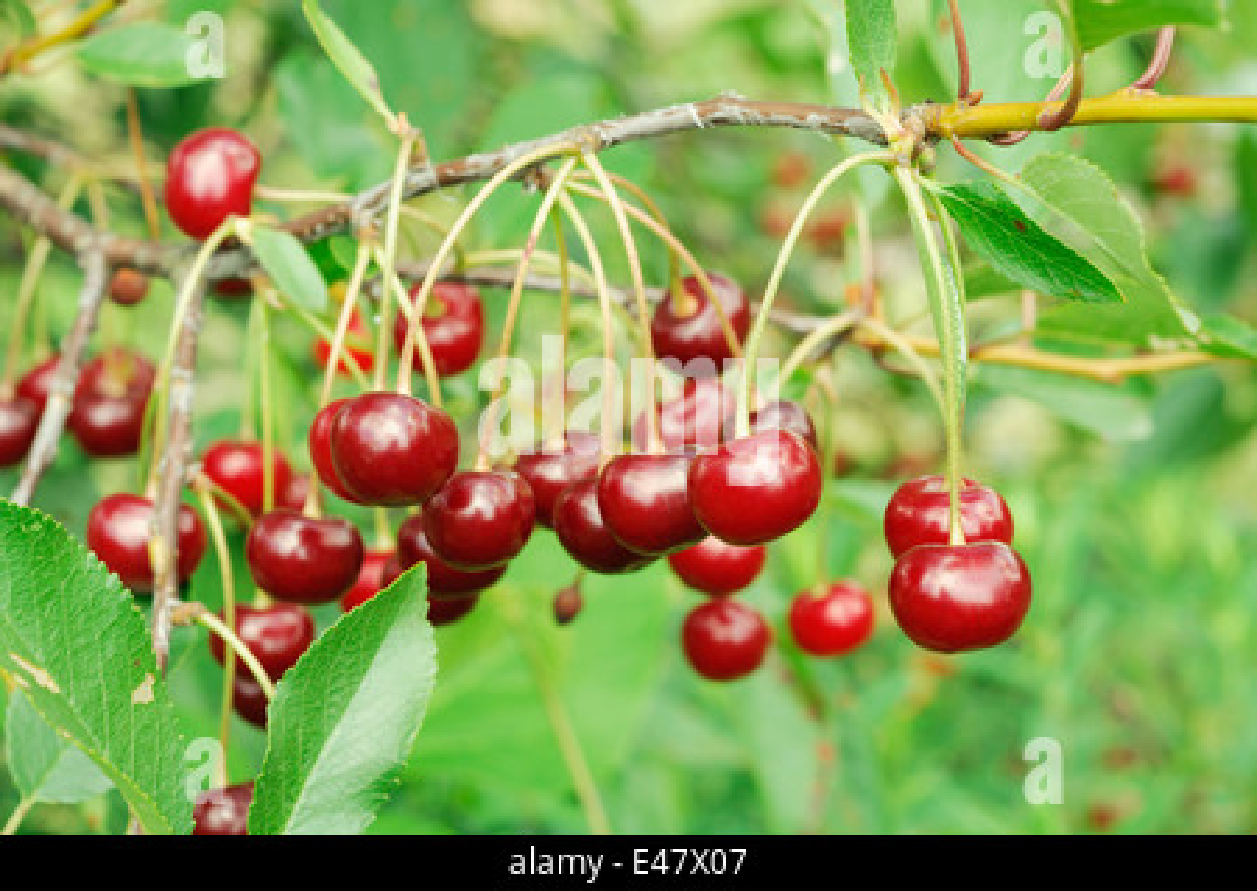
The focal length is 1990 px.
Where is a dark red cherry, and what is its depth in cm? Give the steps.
Location: (959, 596)
Edge pixels: (892, 599), (1029, 590)
Size in the image = sqrt((1029 - 892)^2 + (599 - 590)^2) = 137 px
True size ≈ 1.9 cm
Depth = focal length * true size / size in the image = 1990 * 1.9 / 137 = 27.6 cm
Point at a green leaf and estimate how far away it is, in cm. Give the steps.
Location: (347, 716)
Edge pixels: (286, 833), (423, 571)
Size in the image = sqrt((423 - 286)^2 + (833 - 571)^2) = 296 px
True size ≈ 4.0 cm
Depth = focal length * true size / size in the image = 1990 * 4.0 / 296 = 26.9 cm
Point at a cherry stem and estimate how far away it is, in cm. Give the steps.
Location: (515, 305)
Edge pixels: (476, 467), (565, 160)
Size in the image = sqrt((565 - 476)^2 + (467 - 160)^2) = 320 px
True size ≈ 4.7 cm
Depth = focal length * true size / size in the image = 1990 * 4.7 / 320 = 29.2 cm
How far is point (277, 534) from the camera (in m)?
0.323
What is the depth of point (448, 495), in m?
0.295
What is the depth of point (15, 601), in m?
0.258
